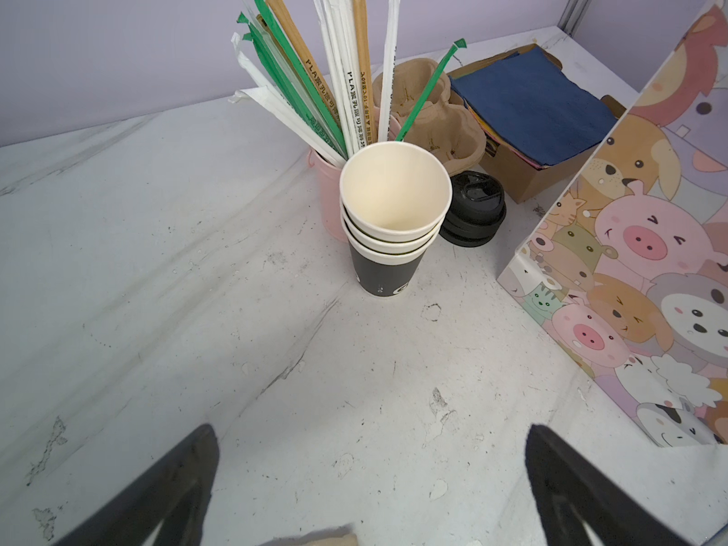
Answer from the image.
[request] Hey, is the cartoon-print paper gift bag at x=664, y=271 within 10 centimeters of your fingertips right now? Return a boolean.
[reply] false
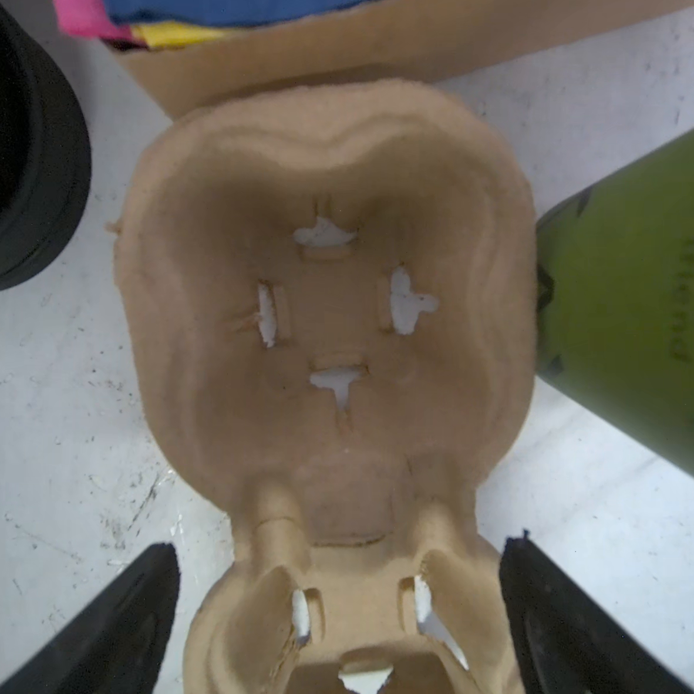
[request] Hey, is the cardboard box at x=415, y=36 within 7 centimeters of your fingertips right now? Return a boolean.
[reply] false
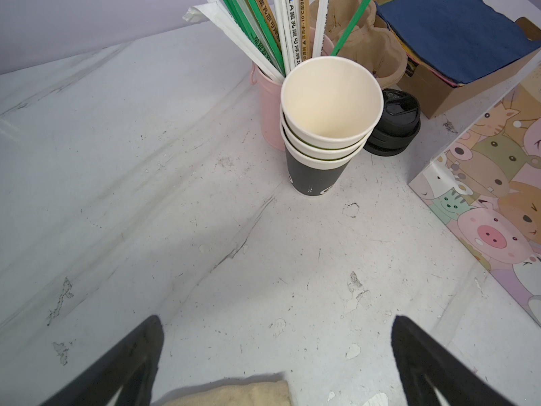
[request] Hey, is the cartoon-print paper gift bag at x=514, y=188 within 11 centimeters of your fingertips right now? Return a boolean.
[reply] false
